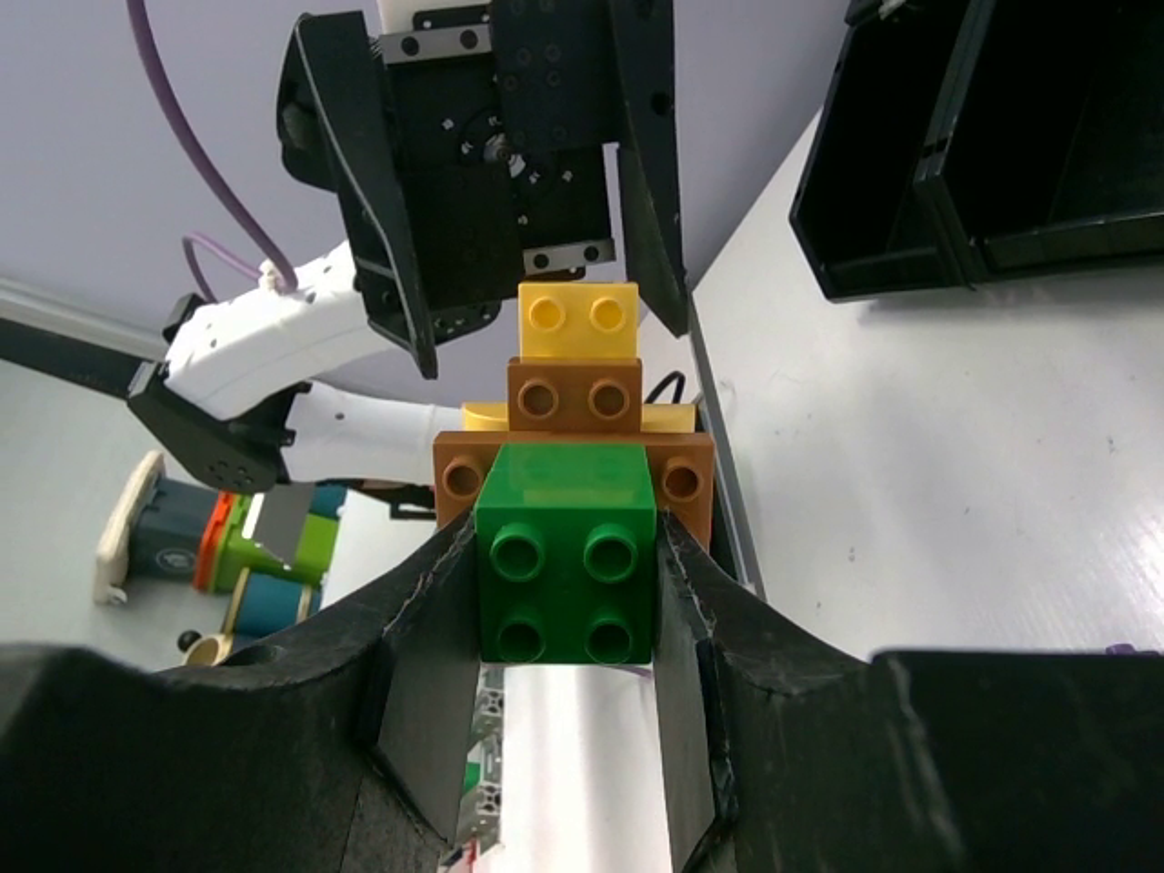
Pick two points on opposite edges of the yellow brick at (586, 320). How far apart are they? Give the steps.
Real span ≈ 3.0 cm
Edges: (521, 320), (637, 320)
Span in the image = 637 - 521 = 116 px
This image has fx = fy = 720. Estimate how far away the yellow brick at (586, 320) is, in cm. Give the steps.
Depth = focal length × real span / span in the image = 720 × 3.0 / 116 = 18.6 cm
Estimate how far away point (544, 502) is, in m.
0.124
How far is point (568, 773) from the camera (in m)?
0.716
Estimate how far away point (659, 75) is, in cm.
23.2
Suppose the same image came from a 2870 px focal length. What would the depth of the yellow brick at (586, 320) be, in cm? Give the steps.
Depth = focal length × real span / span in the image = 2870 × 3.0 / 116 = 74.2 cm
